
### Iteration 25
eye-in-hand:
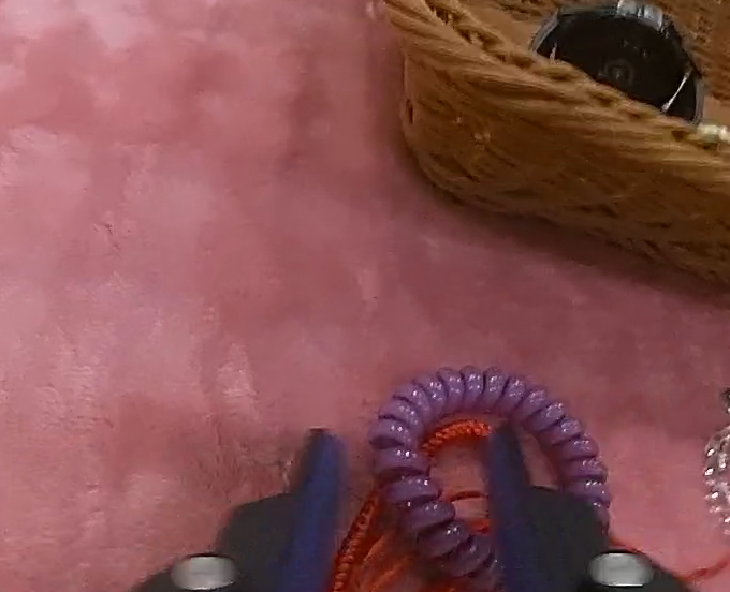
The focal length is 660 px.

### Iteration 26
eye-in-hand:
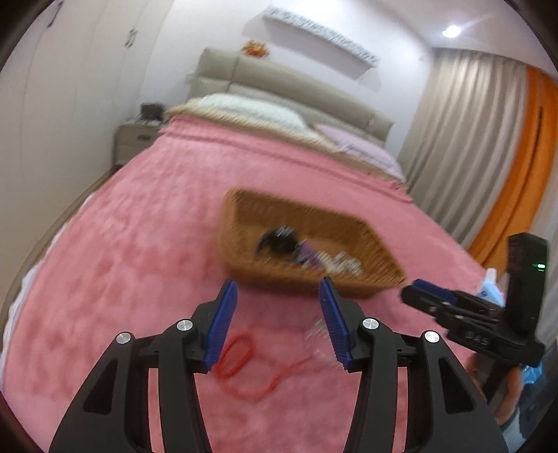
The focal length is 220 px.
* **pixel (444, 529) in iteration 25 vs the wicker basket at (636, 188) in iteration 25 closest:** Pixel (444, 529) in iteration 25.
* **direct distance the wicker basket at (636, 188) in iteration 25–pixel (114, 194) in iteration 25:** 13 centimeters.
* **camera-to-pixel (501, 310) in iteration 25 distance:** 17 centimeters.
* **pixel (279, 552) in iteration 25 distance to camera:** 8 centimeters.
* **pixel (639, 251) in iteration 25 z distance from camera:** 20 centimeters.
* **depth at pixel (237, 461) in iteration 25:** 12 centimeters.
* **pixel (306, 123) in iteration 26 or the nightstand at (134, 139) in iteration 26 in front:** The nightstand at (134, 139) in iteration 26.
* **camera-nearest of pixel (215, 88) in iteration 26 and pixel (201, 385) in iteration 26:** Pixel (201, 385) in iteration 26.
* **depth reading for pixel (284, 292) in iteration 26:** 28 centimeters.
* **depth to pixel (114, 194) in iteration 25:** 15 centimeters.
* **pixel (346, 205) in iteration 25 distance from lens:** 17 centimeters.
